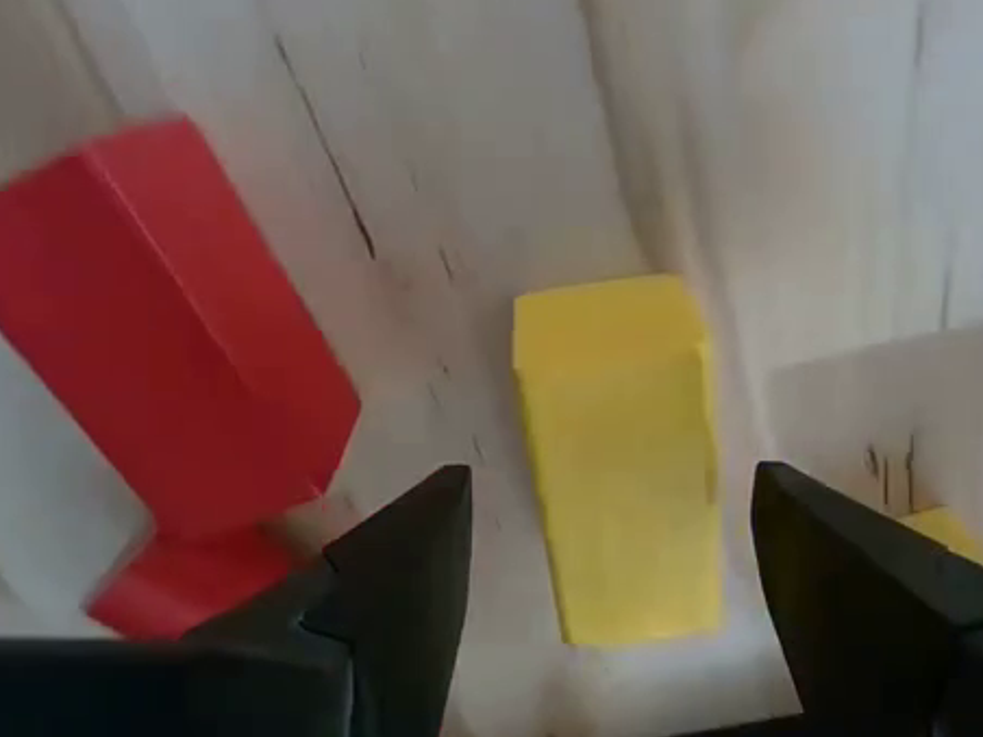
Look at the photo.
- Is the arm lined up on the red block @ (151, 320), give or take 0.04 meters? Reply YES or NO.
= NO
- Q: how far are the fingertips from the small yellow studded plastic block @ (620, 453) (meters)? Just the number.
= 0.007
